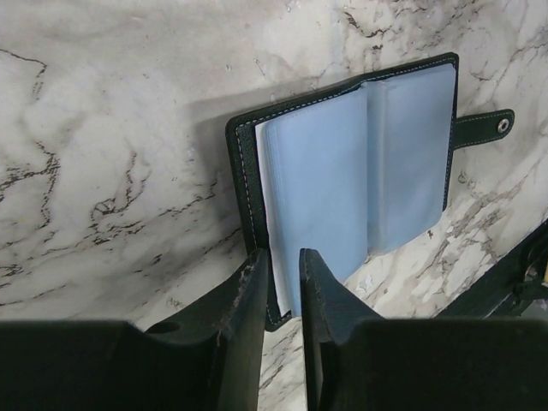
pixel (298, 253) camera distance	6.5 inches.
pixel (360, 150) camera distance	6.9 inches.
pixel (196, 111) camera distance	5.5 inches.
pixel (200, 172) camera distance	5.8 inches.
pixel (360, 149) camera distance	6.9 inches.
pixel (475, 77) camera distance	9.0 inches.
